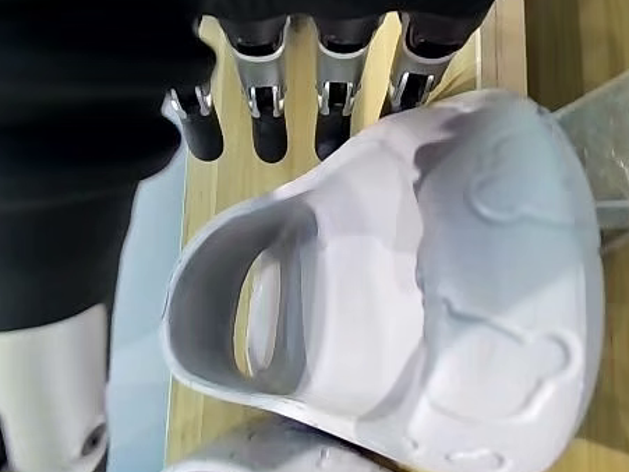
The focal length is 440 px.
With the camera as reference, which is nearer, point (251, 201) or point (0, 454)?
point (0, 454)

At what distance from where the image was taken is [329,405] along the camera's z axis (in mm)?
118

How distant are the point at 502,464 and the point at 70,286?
0.089m

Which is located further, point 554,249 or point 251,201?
point 251,201

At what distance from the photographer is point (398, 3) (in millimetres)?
72

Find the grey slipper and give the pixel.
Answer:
(442, 298)

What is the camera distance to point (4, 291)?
2.26 inches

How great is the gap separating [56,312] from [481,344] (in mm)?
74

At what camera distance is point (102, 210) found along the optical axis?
0.060 meters

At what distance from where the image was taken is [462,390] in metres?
0.089

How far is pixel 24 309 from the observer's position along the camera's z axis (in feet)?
0.196

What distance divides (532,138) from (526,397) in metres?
0.050

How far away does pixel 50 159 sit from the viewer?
0.051m

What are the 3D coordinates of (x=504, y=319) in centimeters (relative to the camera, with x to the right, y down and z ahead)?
(3.6, 1.6, 8.5)

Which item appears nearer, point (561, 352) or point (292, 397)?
point (561, 352)

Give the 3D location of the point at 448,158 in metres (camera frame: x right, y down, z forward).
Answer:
(0.028, -0.016, 0.093)

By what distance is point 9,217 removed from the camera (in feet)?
0.172
